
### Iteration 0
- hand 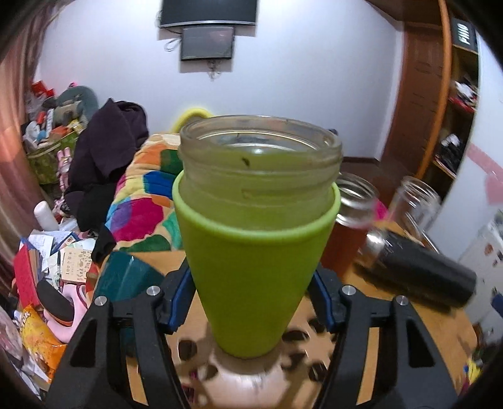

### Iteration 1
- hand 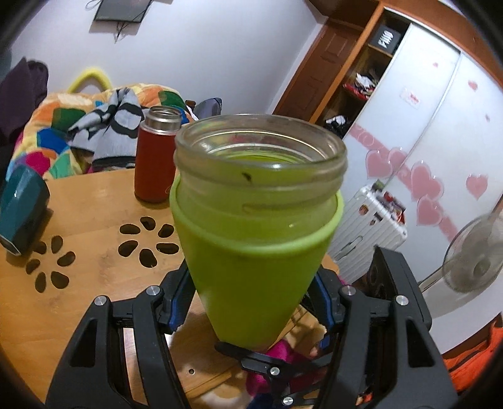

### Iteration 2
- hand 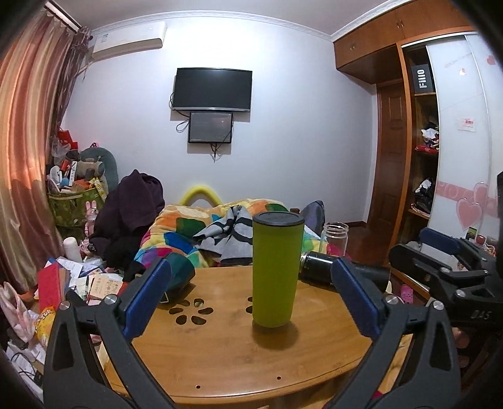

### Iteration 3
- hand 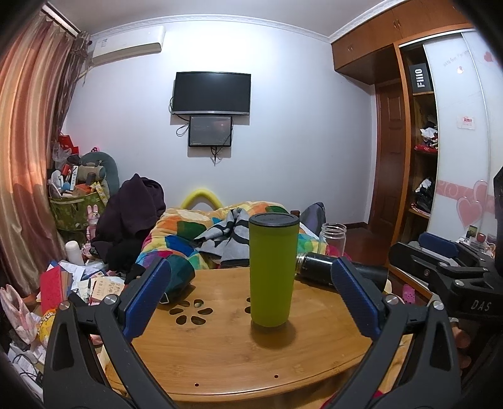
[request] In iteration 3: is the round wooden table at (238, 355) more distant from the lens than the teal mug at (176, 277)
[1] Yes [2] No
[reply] [2]
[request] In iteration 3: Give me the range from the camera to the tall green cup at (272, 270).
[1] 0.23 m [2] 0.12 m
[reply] [1]
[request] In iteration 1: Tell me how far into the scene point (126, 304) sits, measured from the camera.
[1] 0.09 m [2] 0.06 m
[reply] [2]
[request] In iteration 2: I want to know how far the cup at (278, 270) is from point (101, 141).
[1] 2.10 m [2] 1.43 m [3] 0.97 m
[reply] [1]
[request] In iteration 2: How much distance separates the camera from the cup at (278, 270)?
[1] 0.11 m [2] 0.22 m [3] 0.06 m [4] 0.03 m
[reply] [2]
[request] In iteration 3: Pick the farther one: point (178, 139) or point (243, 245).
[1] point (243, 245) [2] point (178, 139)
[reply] [2]
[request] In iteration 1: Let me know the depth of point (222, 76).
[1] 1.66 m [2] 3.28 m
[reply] [1]
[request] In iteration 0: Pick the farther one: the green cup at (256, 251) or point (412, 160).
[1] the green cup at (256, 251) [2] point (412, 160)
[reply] [2]
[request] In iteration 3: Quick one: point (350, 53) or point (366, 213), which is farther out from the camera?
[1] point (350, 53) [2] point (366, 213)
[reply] [2]
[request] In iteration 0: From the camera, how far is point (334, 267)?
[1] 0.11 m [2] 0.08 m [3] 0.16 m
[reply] [3]
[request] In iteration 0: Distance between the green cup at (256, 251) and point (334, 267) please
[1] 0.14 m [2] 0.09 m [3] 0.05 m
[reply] [1]
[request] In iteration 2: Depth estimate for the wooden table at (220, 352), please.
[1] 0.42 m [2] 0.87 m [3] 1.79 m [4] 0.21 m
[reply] [4]
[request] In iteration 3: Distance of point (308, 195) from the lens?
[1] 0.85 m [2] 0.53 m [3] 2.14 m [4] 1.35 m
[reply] [3]
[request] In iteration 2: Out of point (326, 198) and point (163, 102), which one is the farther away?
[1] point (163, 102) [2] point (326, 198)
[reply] [2]
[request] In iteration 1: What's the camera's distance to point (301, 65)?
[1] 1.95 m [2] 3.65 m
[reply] [1]
